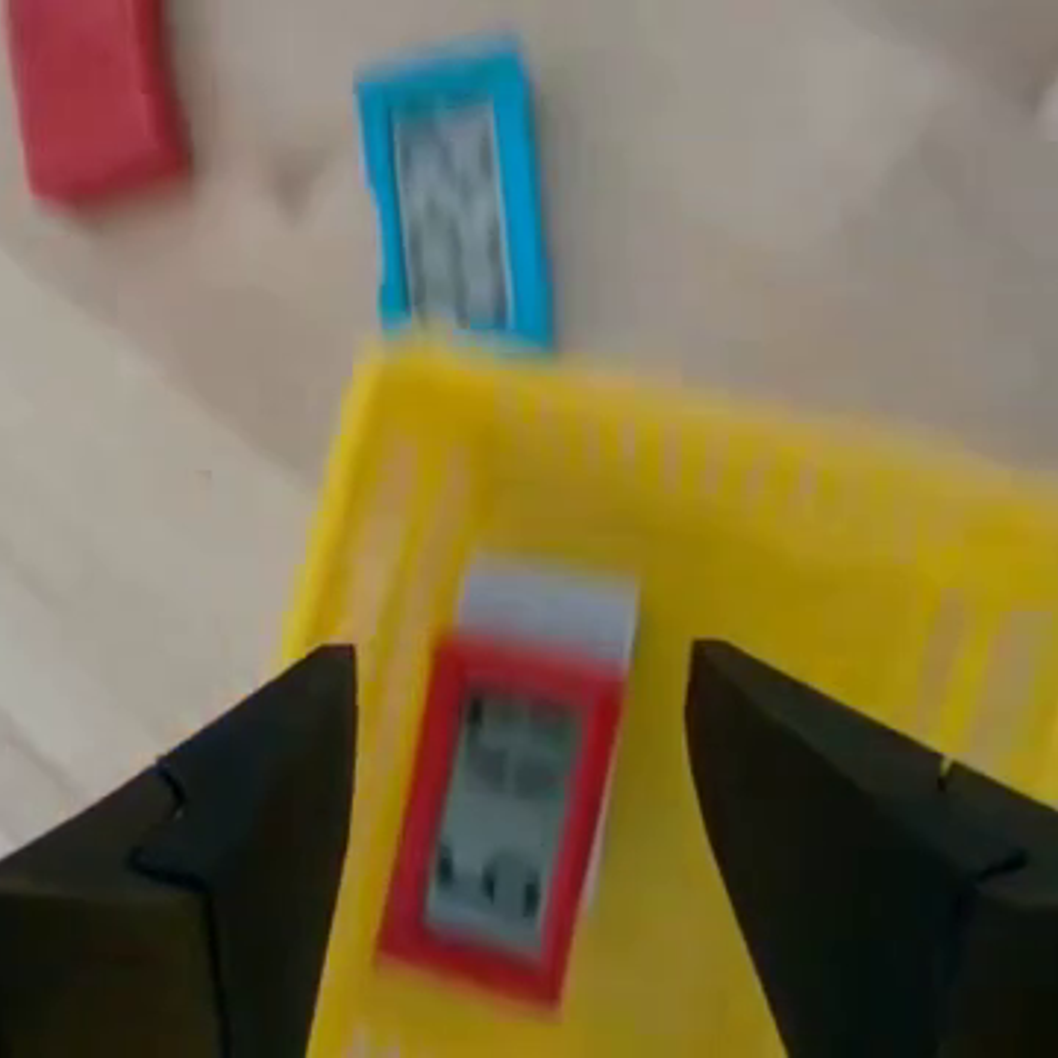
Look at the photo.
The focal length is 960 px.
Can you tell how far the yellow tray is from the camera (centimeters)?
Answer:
Measured from the camera, the yellow tray is 18.2 cm away.
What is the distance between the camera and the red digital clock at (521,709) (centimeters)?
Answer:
The camera sees the red digital clock at (521,709) at a depth of 17.0 cm.
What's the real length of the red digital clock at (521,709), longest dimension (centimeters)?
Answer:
A ruler laid along the red digital clock at (521,709) would read about 6.1 cm.
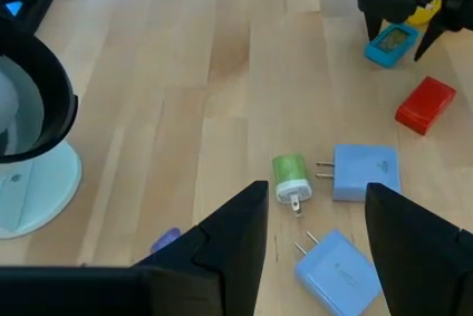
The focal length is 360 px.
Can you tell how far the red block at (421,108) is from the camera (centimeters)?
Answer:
Measured from the camera, the red block at (421,108) is 35.8 cm away.
